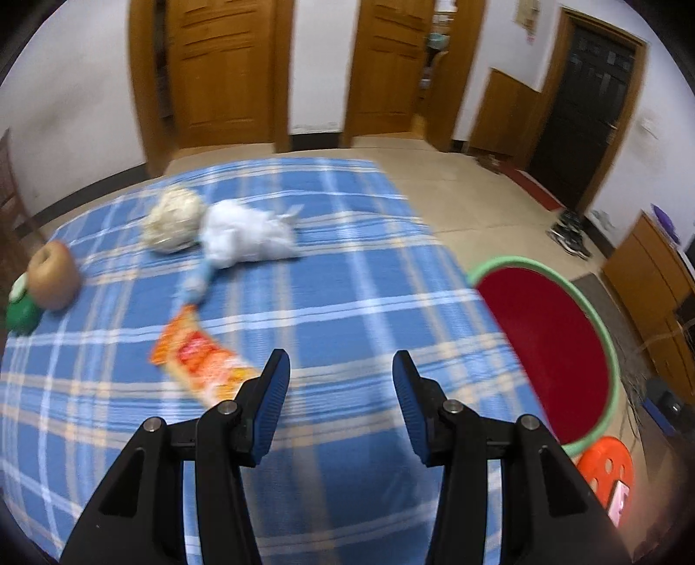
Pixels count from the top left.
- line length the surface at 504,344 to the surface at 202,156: 7 feet.
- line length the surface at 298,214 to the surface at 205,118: 6 feet.
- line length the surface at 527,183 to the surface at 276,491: 9 feet.
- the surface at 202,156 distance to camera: 5 feet.
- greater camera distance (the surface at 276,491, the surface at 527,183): The surface at 527,183.
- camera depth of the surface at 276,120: 5 feet.
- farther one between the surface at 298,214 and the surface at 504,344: The surface at 298,214.
